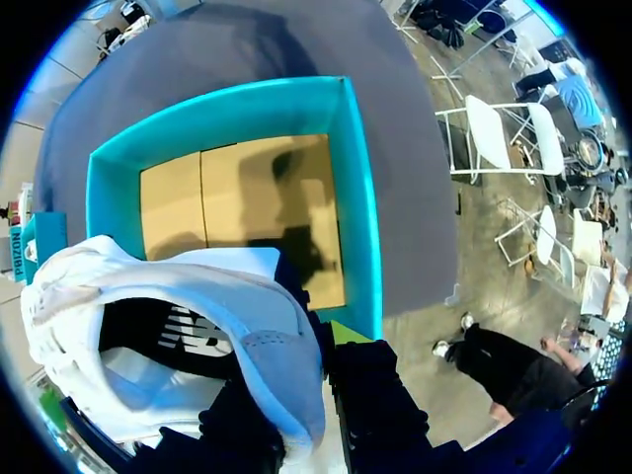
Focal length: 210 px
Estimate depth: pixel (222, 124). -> About 22.9 cm.
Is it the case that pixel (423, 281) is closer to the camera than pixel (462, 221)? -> Yes.
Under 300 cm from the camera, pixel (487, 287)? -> Yes.
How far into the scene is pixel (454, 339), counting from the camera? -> About 128.4 cm.
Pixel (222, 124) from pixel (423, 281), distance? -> About 41.6 cm.
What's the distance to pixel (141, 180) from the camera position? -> About 28.5 cm.
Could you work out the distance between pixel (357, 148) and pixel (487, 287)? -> About 185.0 cm.
